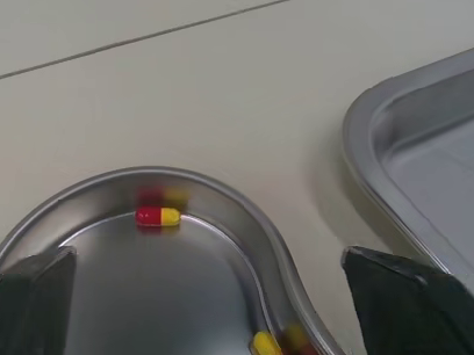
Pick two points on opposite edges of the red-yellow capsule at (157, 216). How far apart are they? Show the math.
Real size ≈ 1.8 cm
Edge pixels: (135, 216), (180, 216)
Apparent size = 180 - 135 = 45 px
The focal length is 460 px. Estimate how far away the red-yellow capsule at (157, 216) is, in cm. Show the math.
Depth = focal length × real size / apparent size = 460 × 1.8 / 45 = 18.4 cm
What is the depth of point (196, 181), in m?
0.172
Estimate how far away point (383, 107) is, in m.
0.198
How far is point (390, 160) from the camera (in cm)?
20.8
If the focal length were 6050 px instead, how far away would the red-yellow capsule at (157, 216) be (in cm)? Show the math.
Depth = focal length × real size / apparent size = 6050 × 1.8 / 45 = 242.0 cm
